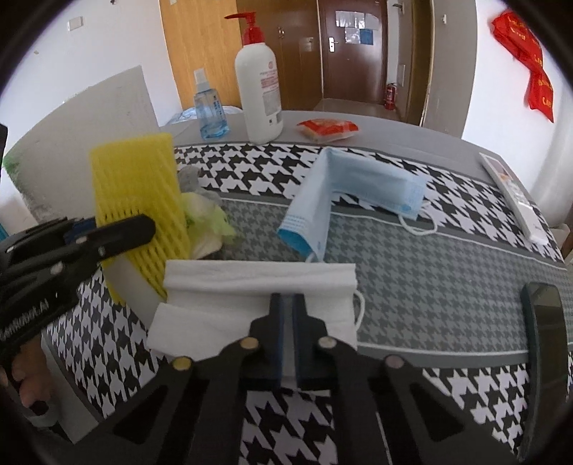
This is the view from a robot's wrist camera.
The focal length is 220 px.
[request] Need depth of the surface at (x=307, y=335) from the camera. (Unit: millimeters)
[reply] 84 mm
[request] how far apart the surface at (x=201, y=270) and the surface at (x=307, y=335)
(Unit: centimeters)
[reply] 7.0 cm
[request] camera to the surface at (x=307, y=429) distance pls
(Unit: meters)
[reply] 0.084 m
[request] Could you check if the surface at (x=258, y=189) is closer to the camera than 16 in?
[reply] yes
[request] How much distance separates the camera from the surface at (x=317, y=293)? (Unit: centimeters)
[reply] 11.6 cm
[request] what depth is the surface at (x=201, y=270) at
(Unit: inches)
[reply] 4.6 in
